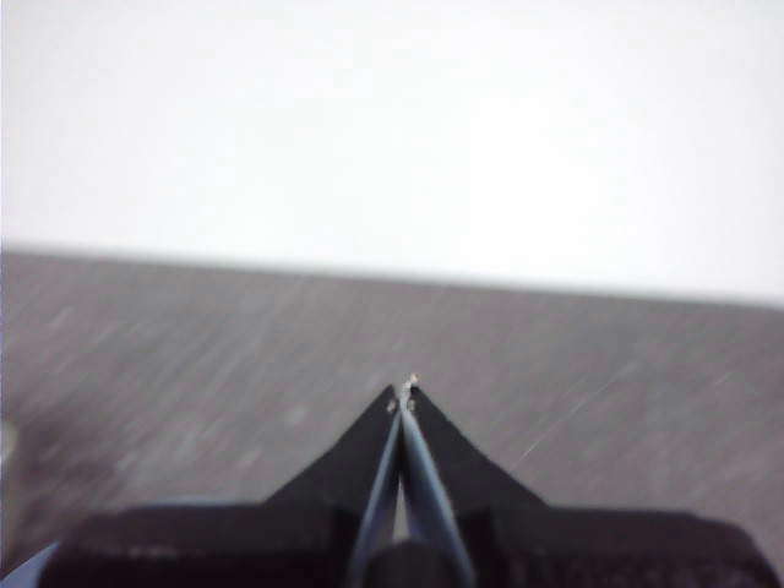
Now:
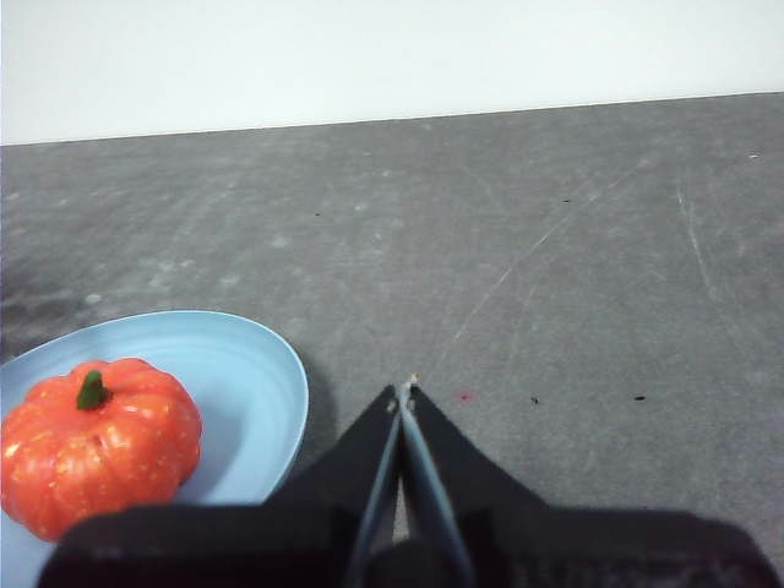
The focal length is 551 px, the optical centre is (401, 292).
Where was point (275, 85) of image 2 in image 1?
[308, 236]
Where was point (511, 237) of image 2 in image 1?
[504, 440]
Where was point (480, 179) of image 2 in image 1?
[482, 365]
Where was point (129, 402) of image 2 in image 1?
out of view
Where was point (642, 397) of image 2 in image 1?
out of view
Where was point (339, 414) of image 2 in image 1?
out of view
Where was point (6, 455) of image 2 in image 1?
out of view
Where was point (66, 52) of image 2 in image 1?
[127, 184]
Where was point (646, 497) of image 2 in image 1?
out of view
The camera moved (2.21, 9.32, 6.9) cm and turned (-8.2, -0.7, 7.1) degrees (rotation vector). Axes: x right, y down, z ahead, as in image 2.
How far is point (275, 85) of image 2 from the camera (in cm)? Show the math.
Same point in image 1: (308, 236)
Lens distortion: small
With the camera's turn undone = (308, 236) rotated by (8.2, 0.7, -7.1) degrees = (301, 167)
Shift in y = 167 − 85 = 82 px
Pixels from centre = 167 − 292 = -125 px
Depth = (focal length × move down − pixels from centre × move ahead) ÷ shift = (551 × 9.32 − (-125) × 6.9) ÷ 82 = (5135.32 − (-862.5)) ÷ 82 = 5997.82 ÷ 82 = 73.1 cm
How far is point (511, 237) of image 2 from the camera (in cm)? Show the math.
Same point in image 1: (504, 440)
Lens distortion: small
With the camera's turn undone = (504, 440) rotated by (8.2, 0.7, -7.1) degrees = (521, 345)
Shift in y = 345 − 237 = 108 px
Pixels from centre = 345 − 292 = 53 px
Depth = (focal length × move down − pixels from centre × move ahead) ÷ shift = (551 × 9.32 − 53 × 6.9) ÷ 108 = (5135.32 − 365.7) ÷ 108 = 4769.62 ÷ 108 = 44.2 cm
